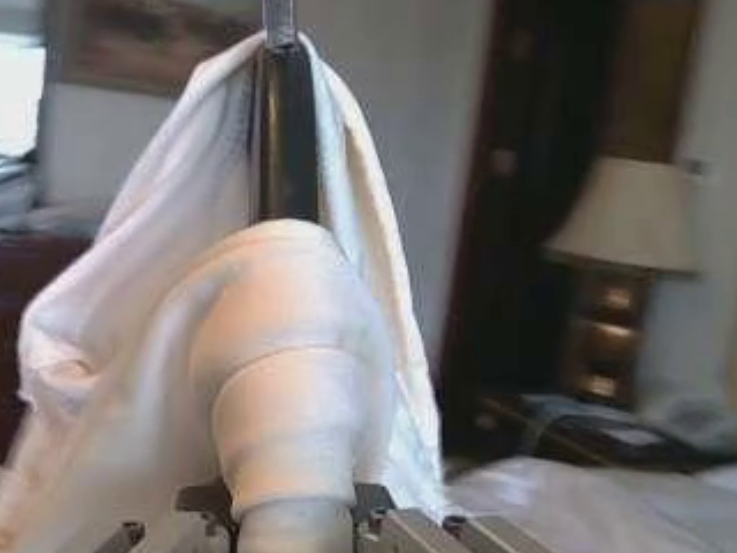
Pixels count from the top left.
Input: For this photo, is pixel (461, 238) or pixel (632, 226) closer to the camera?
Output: pixel (632, 226)
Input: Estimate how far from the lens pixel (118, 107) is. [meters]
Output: 3.35
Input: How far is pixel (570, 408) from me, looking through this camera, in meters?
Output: 2.74
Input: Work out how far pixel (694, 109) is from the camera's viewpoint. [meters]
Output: 2.98
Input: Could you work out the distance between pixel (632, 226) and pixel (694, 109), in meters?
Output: 0.51
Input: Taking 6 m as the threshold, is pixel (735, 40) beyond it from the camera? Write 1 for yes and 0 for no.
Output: 0
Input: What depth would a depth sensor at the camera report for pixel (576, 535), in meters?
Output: 1.75
